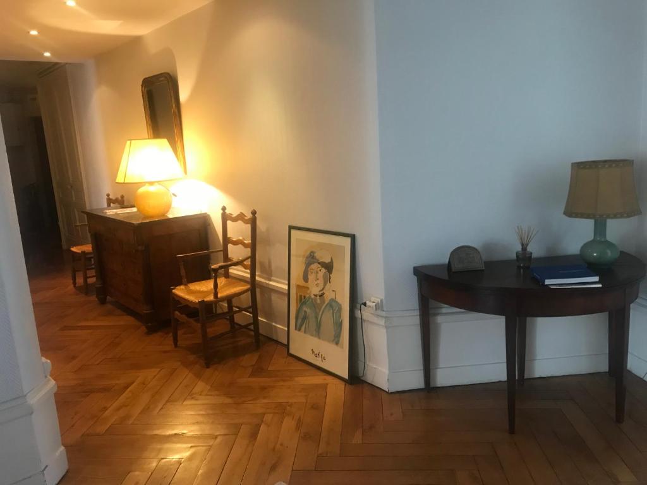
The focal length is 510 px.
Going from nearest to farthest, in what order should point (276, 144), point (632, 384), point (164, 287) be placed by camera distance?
point (632, 384), point (276, 144), point (164, 287)

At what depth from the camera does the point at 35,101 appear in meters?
7.44

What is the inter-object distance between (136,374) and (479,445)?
1993 mm

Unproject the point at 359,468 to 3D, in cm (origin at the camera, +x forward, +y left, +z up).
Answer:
(207, -15, -92)

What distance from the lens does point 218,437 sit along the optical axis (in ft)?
7.68

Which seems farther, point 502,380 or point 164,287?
point 164,287

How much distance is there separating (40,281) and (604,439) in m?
5.15

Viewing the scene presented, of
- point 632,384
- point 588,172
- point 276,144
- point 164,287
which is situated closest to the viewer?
point 588,172

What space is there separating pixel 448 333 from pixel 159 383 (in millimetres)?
1643

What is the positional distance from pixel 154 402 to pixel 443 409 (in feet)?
4.89

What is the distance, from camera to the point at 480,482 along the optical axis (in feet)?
6.35

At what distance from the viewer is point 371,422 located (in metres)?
2.38

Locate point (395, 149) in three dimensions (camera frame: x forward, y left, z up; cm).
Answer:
(242, -34, 44)

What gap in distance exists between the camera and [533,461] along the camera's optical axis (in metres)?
2.04

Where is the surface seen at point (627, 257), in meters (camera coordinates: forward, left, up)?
(2.39, -1.42, -0.07)

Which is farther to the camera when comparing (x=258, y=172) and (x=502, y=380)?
(x=258, y=172)

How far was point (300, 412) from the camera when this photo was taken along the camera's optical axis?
2.52 metres

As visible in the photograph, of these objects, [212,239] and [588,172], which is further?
[212,239]

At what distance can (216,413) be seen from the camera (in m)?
2.55

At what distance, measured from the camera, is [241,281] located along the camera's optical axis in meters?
3.48

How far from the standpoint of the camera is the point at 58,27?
12.4 feet

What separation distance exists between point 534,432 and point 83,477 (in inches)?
75.8

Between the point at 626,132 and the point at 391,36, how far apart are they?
1238mm
